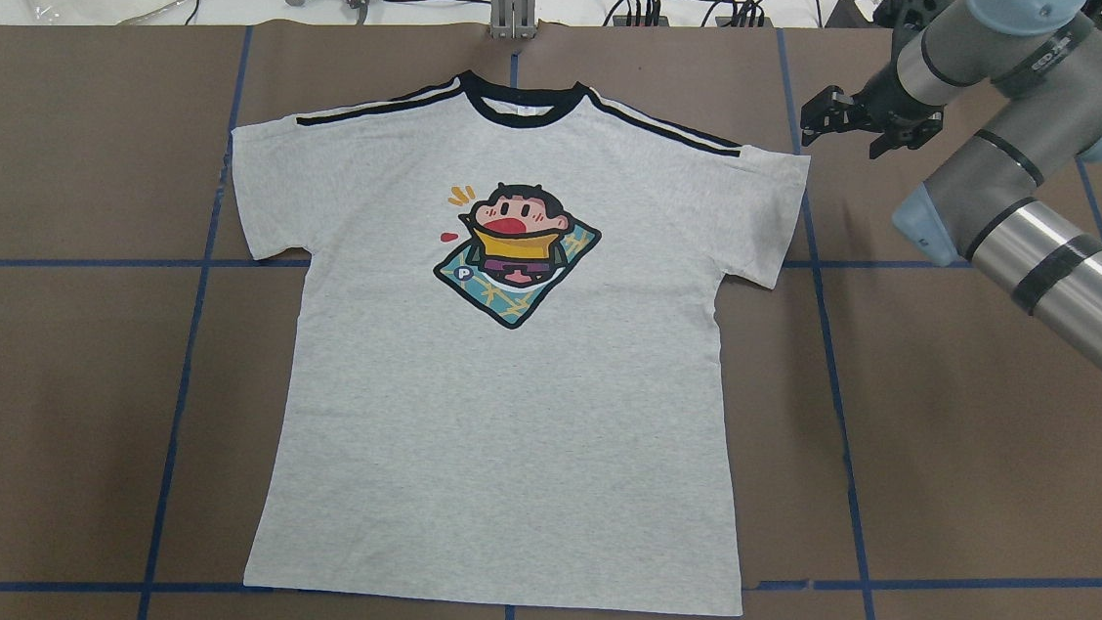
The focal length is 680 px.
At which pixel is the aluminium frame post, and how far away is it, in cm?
(513, 16), 99.2 cm
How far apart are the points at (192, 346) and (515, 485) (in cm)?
43.9
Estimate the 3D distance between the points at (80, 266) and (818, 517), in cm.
97.2
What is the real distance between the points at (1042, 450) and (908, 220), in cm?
39.1
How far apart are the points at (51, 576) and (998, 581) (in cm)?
105.5
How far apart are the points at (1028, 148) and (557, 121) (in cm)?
56.5
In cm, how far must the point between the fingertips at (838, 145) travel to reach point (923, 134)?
10.1
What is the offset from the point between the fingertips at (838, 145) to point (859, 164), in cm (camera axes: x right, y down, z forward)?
6.7, 0.3, 8.5
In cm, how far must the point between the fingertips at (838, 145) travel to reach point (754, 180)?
11.3
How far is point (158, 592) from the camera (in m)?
0.754
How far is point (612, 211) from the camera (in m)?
0.929
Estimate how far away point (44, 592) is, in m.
0.746
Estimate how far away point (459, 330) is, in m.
0.864
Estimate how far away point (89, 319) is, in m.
0.861
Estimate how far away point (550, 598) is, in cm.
75.2
